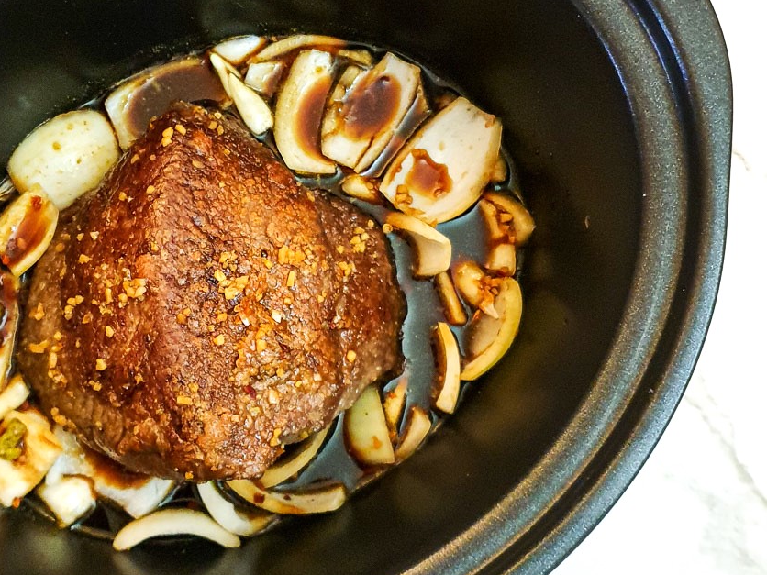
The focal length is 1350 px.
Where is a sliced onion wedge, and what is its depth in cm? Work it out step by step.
Pixel: (172, 528)
Opposite edges: (114, 535), (238, 536)
Apparent size = √((238 - 114)² + (536 - 535)²) = 124 px
True size ≈ 4.4 cm
Depth = focal length · true size / apparent size = 1350 · 4.4 / 124 = 47.9 cm
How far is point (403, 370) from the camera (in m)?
0.494
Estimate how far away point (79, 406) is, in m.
0.473
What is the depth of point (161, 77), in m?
0.519
